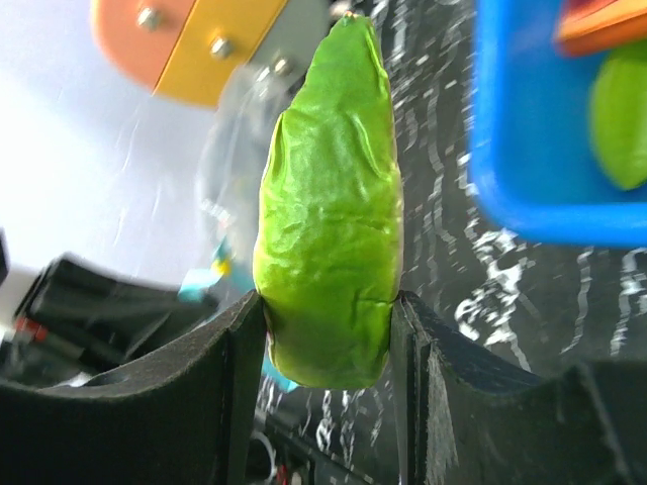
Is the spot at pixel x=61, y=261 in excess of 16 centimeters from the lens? Yes.
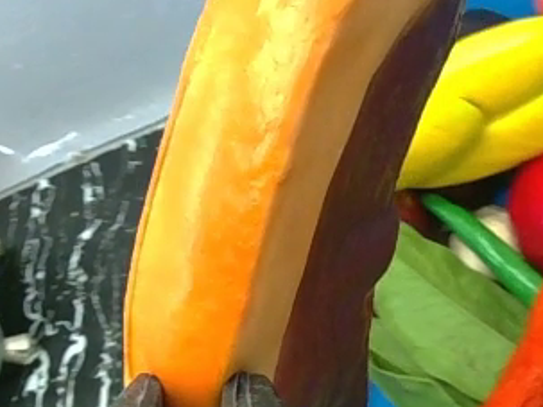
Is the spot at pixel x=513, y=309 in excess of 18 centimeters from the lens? Yes.
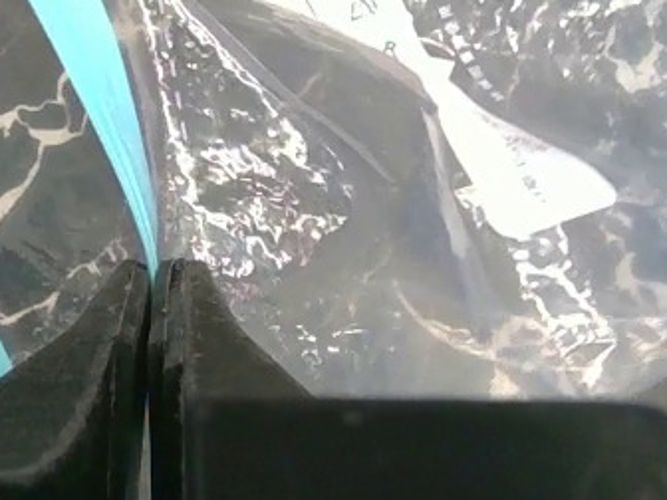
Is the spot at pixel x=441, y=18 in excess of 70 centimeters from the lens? No.
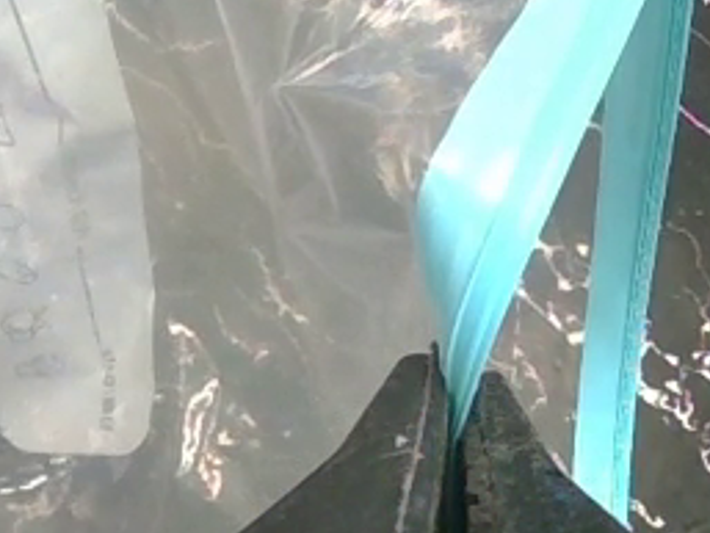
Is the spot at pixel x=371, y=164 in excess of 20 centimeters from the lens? Yes.
